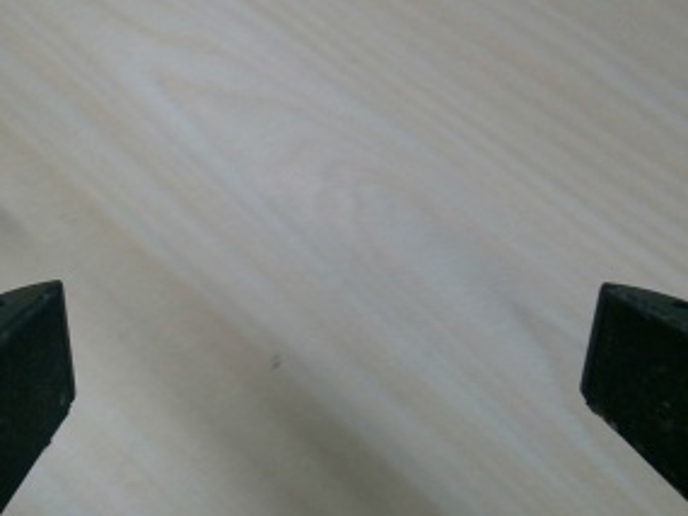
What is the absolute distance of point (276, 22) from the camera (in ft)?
0.706

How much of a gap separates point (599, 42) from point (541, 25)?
2.5 cm

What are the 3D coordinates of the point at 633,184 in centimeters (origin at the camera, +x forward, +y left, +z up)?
(21.4, -10.9, 2.8)

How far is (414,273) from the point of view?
18.9 cm

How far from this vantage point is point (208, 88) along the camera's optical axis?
0.658 ft

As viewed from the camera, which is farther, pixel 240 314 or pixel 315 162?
pixel 315 162

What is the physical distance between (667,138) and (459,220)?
9.5 cm

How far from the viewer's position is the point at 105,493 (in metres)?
0.151

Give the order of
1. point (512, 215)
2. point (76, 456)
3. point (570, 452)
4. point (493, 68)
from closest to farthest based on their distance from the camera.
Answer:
point (76, 456) < point (570, 452) < point (512, 215) < point (493, 68)

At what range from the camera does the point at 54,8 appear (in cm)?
20.2

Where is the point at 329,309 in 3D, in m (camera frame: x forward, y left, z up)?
(0.180, 0.005, -0.018)

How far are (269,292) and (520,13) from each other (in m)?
0.163

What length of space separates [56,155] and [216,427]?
115 millimetres

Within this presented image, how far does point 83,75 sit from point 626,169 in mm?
214

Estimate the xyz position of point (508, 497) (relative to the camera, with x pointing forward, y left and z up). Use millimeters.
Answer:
(170, -51, -75)

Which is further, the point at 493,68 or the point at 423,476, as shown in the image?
the point at 493,68

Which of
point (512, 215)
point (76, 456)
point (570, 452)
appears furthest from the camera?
point (512, 215)

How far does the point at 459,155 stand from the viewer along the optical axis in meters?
0.207

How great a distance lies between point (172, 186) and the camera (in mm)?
185

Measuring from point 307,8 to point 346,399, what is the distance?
6.25 inches

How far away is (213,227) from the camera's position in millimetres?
183

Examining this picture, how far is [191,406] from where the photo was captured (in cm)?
16.3

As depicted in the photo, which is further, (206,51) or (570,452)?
(206,51)
